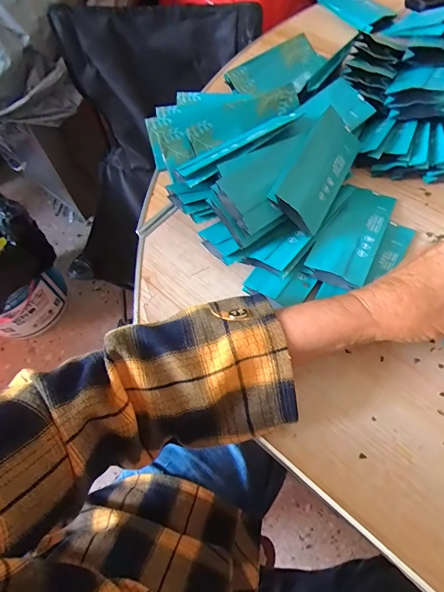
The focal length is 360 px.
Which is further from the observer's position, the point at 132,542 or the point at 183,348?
the point at 132,542

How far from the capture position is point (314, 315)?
25.5cm

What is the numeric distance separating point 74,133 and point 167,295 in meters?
0.81

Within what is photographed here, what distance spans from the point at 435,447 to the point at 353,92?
353 millimetres

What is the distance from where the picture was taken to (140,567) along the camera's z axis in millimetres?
333

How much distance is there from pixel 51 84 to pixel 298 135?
69.7 centimetres

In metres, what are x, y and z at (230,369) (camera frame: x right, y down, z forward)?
(0.006, 0.051, 0.249)

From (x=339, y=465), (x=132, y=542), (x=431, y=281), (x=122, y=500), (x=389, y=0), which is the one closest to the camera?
(x=431, y=281)

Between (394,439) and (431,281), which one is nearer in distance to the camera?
(431,281)

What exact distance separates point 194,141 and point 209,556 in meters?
0.42

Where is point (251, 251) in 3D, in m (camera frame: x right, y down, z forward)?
(0.027, -0.042, 0.338)

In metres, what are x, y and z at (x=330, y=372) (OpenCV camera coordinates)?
(0.092, 0.064, 0.306)

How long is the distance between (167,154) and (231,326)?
22.9 centimetres

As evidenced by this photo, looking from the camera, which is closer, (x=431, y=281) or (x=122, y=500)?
(x=431, y=281)

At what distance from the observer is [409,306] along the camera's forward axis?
9.56 inches

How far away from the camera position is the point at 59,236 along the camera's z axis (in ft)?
4.19

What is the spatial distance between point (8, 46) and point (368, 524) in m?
1.05

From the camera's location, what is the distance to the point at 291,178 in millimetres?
317

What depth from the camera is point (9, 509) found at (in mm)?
187

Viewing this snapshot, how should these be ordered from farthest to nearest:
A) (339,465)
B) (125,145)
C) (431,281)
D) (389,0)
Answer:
(125,145) > (389,0) > (339,465) > (431,281)

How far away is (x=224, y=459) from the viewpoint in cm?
46.3

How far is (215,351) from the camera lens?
0.26m

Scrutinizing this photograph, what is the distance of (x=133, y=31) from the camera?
0.71 metres
